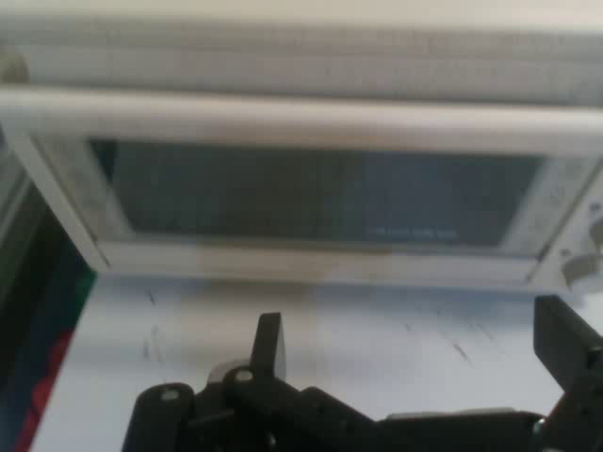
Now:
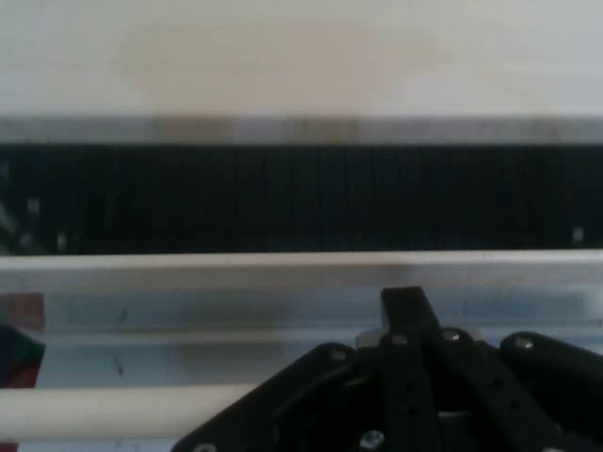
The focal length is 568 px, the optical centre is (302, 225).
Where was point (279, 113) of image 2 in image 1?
[255, 22]
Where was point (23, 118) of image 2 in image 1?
[103, 21]
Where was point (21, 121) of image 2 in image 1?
[102, 23]
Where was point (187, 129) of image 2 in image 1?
[200, 32]
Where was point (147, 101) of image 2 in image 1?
[176, 13]
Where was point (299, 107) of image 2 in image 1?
[268, 19]
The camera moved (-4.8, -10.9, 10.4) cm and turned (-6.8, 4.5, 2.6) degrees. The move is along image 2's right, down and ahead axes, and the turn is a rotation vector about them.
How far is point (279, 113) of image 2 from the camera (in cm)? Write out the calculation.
In image 1: (255, 22)
Lens distortion: small
Without the rotation = (255, 22) rotated by (6.8, -4.5, -2.6) degrees = (195, -57)
Parallax in y = -57 - 113 = -170 px
Pixels from centre = -57 - 225 = -282 px
Depth = (focal length * move down - pixels from centre * move ahead) / parallax = (568 * (-10.9) - (-282) * 10.4) / (-170) = (-6191.2 - (-2932.8)) / (-170) = -3258.4 / (-170) = 19.2 cm
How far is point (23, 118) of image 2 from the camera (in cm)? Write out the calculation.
In image 1: (103, 21)
Lens distortion: small
Without the rotation = (103, 21) rotated by (6.8, -4.5, -2.6) degrees = (28, -56)
Parallax in y = -56 - 118 = -174 px
Pixels from centre = -56 - 225 = -281 px
Depth = (focal length * move down - pixels from centre * move ahead) / parallax = (568 * (-10.9) - (-281) * 10.4) / (-174) = (-6191.2 - (-2922.4)) / (-174) = -3268.8 / (-174) = 18.8 cm
